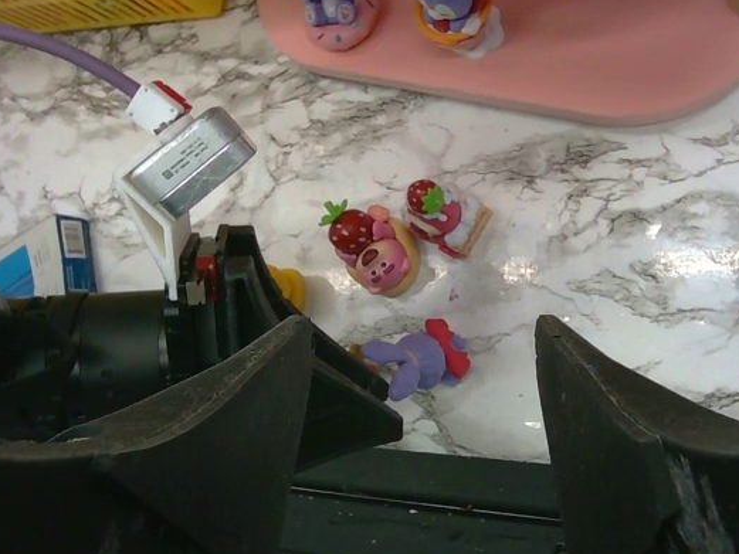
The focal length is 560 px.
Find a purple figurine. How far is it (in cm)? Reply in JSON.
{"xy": [430, 357], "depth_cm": 34.6}
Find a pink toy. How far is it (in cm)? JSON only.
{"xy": [448, 218], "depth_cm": 35.4}
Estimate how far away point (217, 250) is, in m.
0.24
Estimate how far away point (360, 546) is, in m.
0.39
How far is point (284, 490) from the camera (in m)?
0.12
